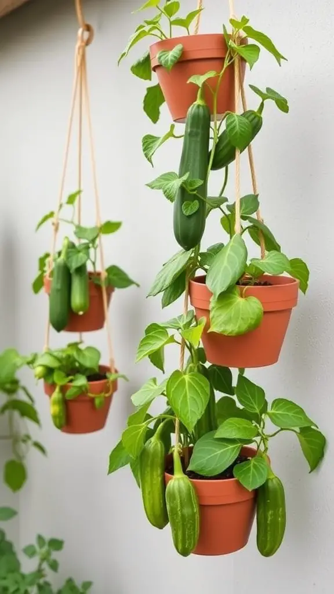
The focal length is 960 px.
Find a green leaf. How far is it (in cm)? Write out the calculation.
Location: (228, 266)
Edge pixels: (213, 293), (242, 238)
Span in the image = sqrt((242 - 213)**2 + (293 - 238)**2) = 62 px
Real span ~ 8.3 cm
Depth = focal length * real span / span in the image = 960 * 8.3 / 62 = 128.5 cm
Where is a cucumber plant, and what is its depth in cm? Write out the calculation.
Location: (207, 437)
Edge pixels: (146, 328), (276, 549)
Span in the image = sqrt((276 - 146)**2 + (549 - 328)**2) = 256 px
Real span ~ 36.6 cm
Depth = focal length * real span / span in the image = 960 * 36.6 / 256 = 137.2 cm
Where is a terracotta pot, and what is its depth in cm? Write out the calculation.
Location: (254, 340)
Edge pixels: (203, 346), (297, 300)
Span in the image = sqrt((297 - 203)**2 + (346 - 300)**2) = 105 px
Real span ~ 14.5 cm
Depth = focal length * real span / span in the image = 960 * 14.5 / 105 = 132.6 cm
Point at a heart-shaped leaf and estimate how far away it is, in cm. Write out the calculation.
Location: (235, 314)
Edge pixels: (210, 316), (262, 311)
Span in the image = sqrt((262 - 210)**2 + (316 - 311)**2) = 52 px
Real span ~ 7.1 cm
Depth = focal length * real span / span in the image = 960 * 7.1 / 52 = 131.1 cm
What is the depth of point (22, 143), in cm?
247.8
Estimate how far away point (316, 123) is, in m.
1.48
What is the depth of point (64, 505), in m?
2.47
